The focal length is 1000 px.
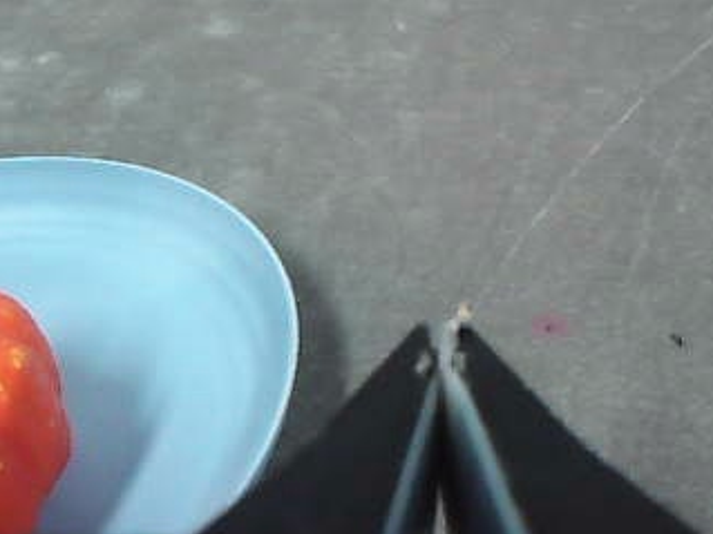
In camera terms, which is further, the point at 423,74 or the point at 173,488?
the point at 423,74

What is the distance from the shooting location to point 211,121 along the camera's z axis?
0.40m

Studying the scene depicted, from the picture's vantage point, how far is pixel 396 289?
1.049 feet

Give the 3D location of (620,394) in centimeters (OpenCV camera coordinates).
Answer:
(7.3, 3.5, 27.8)

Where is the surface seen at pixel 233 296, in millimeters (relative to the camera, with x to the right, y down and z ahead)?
(-36, 8, 308)

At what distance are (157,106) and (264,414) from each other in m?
0.19

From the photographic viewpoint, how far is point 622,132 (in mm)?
372

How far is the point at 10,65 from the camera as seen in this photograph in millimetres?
451

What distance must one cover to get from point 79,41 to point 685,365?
12.29 inches

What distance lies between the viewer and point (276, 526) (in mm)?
83

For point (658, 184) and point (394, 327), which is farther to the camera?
point (658, 184)

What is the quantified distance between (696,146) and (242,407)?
192 millimetres

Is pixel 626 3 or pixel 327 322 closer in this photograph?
pixel 327 322

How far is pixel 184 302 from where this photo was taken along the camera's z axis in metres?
0.32

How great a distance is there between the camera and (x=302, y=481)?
0.09m

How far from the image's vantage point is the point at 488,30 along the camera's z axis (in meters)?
0.44

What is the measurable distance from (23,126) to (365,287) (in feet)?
0.57
